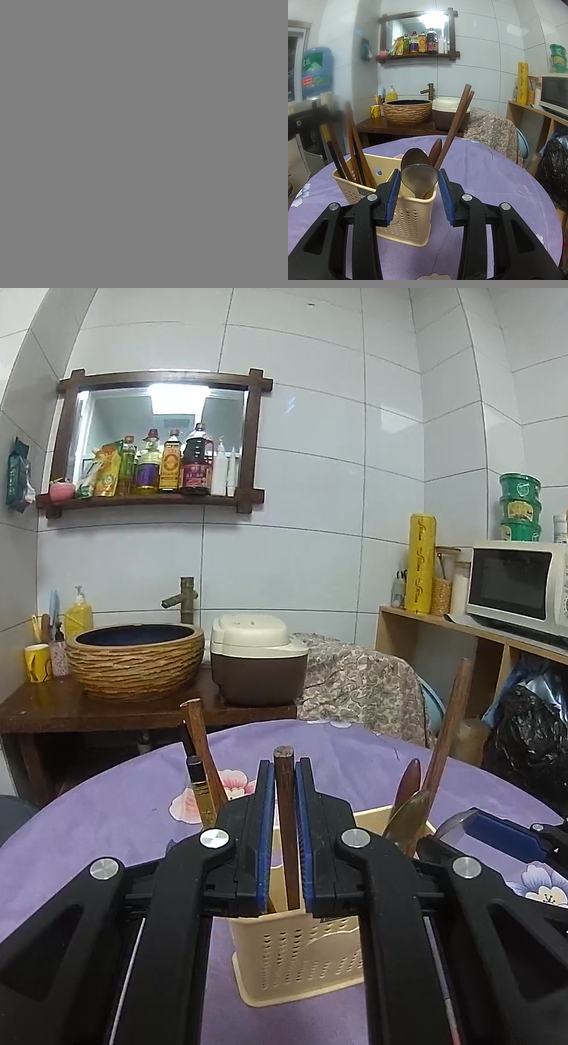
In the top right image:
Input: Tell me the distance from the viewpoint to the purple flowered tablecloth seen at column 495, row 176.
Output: The camera is 37.0 centimetres from the purple flowered tablecloth seen at column 495, row 176.
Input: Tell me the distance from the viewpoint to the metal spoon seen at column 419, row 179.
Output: The camera is 11.5 centimetres from the metal spoon seen at column 419, row 179.
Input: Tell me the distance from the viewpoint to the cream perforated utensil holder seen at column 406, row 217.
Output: The camera is 14.4 centimetres from the cream perforated utensil holder seen at column 406, row 217.
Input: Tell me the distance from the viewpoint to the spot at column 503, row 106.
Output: The camera is 108.7 centimetres from the spot at column 503, row 106.
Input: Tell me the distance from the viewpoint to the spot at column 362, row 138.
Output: The camera is 97.4 centimetres from the spot at column 362, row 138.
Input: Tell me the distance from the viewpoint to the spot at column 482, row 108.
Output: The camera is 113.3 centimetres from the spot at column 482, row 108.
